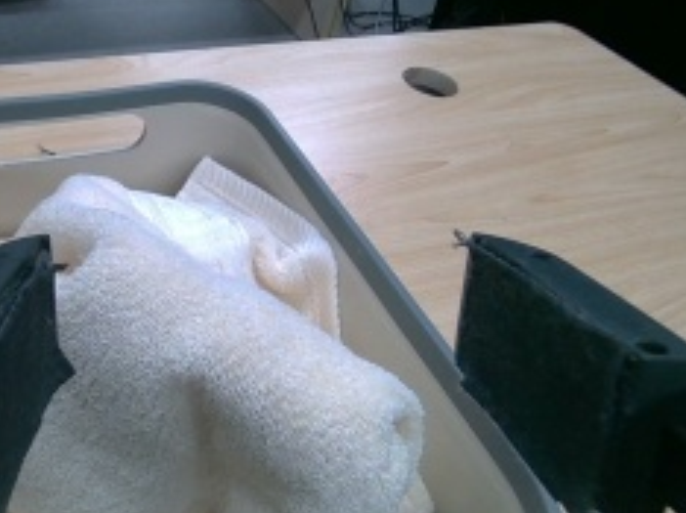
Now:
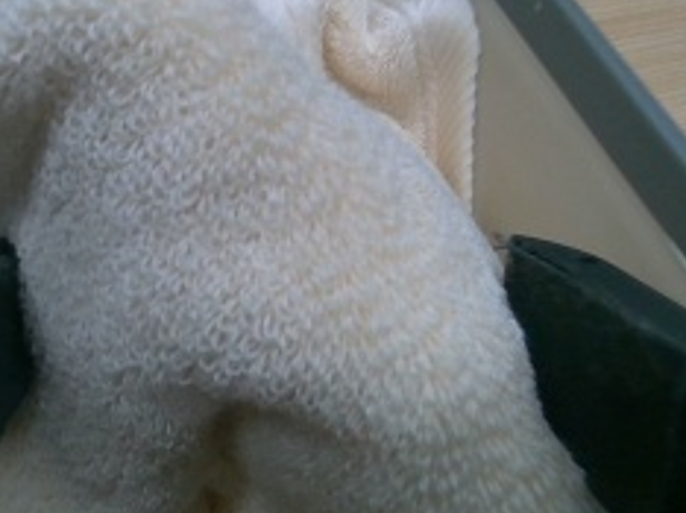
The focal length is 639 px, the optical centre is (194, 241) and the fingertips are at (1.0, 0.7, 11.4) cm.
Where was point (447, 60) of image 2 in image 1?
[320, 276]
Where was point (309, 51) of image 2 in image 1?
[246, 268]
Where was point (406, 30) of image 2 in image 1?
[297, 259]
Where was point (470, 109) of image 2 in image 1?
[335, 303]
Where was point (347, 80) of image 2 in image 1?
[266, 286]
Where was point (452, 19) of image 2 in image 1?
[321, 253]
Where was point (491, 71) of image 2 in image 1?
[344, 283]
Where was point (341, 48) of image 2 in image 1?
[263, 268]
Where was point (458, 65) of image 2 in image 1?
[327, 279]
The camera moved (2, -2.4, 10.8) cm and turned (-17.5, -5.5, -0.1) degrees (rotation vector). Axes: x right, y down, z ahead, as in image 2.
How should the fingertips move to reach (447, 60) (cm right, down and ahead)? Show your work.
Same point in image 1: (320, 276)
Lens distortion: small
With the camera's turn undone = (320, 276) rotated by (17.5, 5.5, 0.1) degrees = (391, 76)
Parallax in x = 391 - 447 = -56 px
Pixels from centre = 391 - 194 = 197 px
Depth = (focal length × move right - pixels from centre × move ahead) / parallax = (639 × 2 - 197 × 10.8) / (-56) = (1278 - 2127.6) / (-56) = -849.6 / (-56) = 15.2 cm
Right of the camera = (x - centre x) × depth / focal length = (447 - 194) × 15.2 / 639 = 6.0 cm
Down from the camera = (y - centre y) × depth / focal length = (60 - 241) × 15.2 / 639 = -4.3 cm
Offset = (right, down, depth) - fingertips = (6.0, -4.3, 15.2) - (1.0, 0.7, 11.4) = (5.0, -5.0, 3.8) cm
Between the fingers? no
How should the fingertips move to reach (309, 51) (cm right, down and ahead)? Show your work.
Same point in image 1: (246, 268)
Lens distortion: small, but the point shifts too little to triangulate reliably
Depth by eye ≈ 15.3 cm
Right of the camera = (x - centre x) × depth / focal length = (309 - 194) × 15.3 / 639 = 2.8 cm
Down from the camera = (y - centre y) × depth / focal length = (51 - 241) × 15.3 / 639 = -4.5 cm
Offset = (right, down, depth) - fingertips = (2.8, -4.5, 15.3) - (1.0, 0.7, 11.4) = (1.8, -5.2, 3.9) cm
Between the fingers? no
